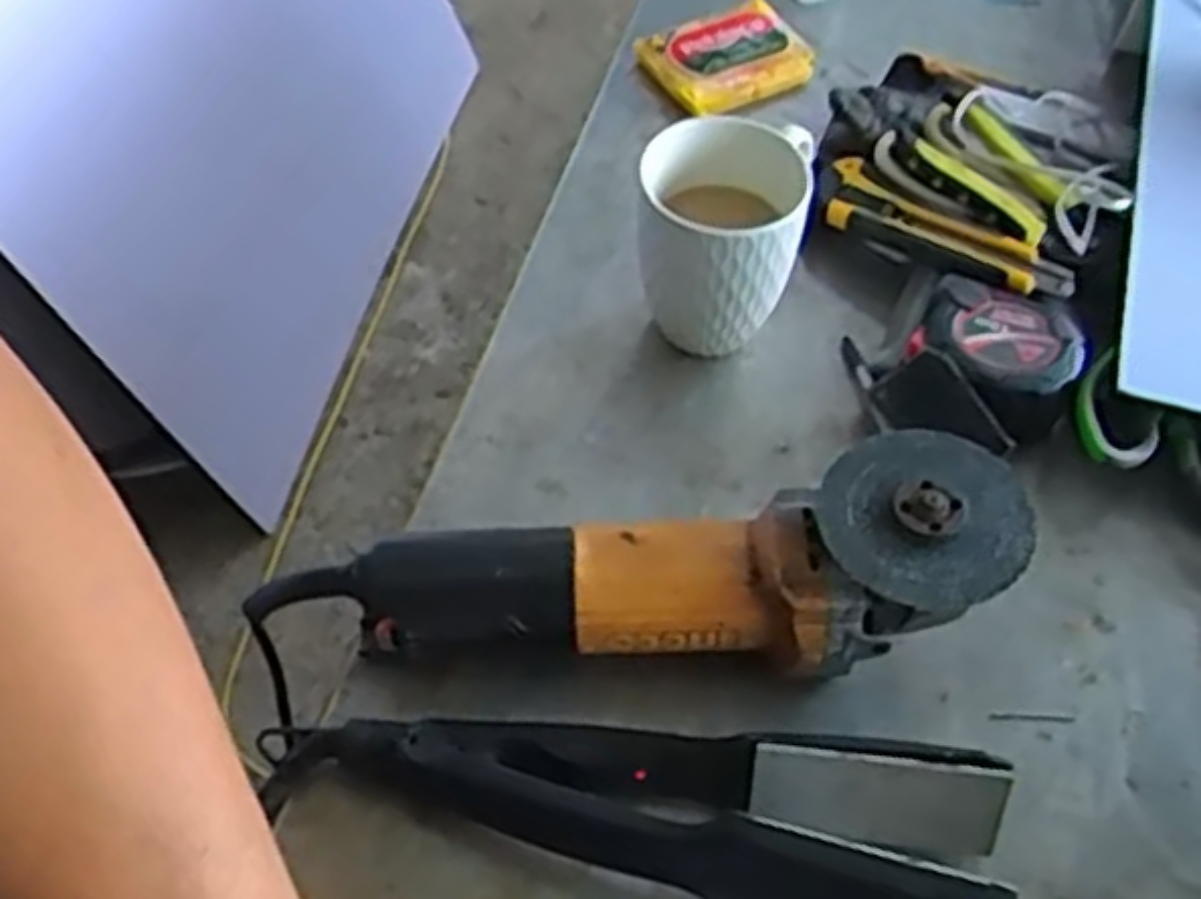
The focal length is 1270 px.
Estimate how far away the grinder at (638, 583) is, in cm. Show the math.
Opposite edges: (273, 672), (1033, 508)
Real size ≈ 33.8 cm
Size in the image = √((1033 - 273)² + (672 - 508)²) = 777 px
Distance = focal length · real size / size in the image = 1270 · 33.8 / 777 = 55.2 cm
